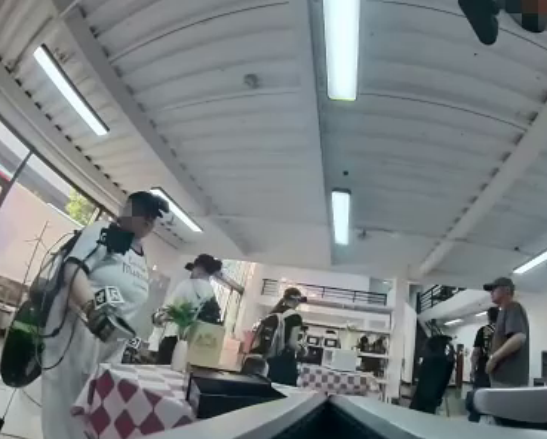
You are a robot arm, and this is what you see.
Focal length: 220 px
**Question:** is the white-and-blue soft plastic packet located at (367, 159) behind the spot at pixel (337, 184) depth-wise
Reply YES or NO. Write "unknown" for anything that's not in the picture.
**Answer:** unknown

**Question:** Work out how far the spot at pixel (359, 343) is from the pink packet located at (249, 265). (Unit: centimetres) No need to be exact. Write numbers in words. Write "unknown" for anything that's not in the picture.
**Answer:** unknown

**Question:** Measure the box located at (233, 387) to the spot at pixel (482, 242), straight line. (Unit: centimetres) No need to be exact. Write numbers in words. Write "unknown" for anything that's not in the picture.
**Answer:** Four hundred four centimetres.

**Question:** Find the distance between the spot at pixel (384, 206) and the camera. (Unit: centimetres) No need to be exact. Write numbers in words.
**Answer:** Two hundred eighty-seven centimetres.

